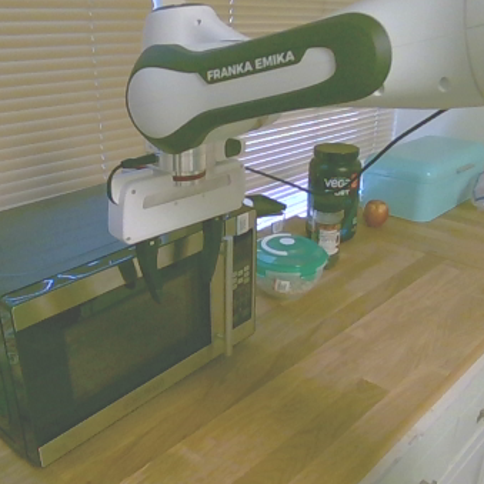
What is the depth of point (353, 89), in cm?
42.4
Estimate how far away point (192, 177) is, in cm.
68.3
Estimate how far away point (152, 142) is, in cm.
54.4
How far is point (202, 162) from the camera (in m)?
0.667
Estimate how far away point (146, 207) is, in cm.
66.7
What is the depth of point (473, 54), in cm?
39.9
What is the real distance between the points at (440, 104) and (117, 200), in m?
0.357
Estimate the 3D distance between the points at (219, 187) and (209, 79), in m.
0.262
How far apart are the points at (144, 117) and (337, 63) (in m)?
0.188
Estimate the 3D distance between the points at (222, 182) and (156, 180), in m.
0.110
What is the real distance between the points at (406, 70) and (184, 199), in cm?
34.3
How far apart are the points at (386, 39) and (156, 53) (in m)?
0.207
